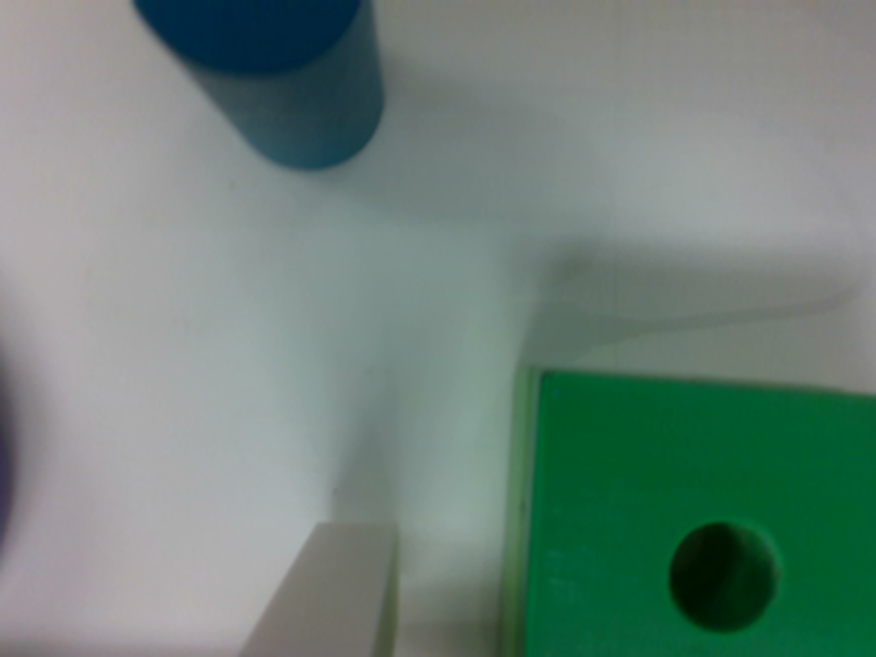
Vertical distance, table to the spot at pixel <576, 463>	3 centimeters.
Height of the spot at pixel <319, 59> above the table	6 centimeters.
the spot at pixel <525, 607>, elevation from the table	3 centimeters.
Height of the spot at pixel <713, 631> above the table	3 centimeters.
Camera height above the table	16 centimeters.
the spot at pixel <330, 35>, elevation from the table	6 centimeters.
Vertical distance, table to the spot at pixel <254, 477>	0 centimeters.
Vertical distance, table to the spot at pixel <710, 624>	3 centimeters.
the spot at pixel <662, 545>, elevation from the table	3 centimeters.
